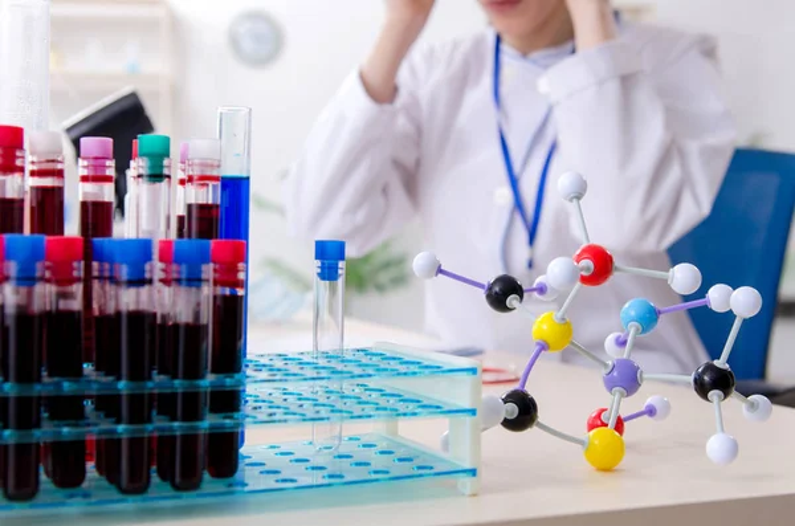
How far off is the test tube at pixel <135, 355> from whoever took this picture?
0.729 metres
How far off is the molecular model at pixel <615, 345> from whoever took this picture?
0.872 metres
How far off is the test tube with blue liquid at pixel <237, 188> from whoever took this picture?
0.802 metres
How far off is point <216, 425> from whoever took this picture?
0.735 metres
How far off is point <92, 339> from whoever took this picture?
0.744 metres
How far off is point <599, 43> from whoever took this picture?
1.297 metres
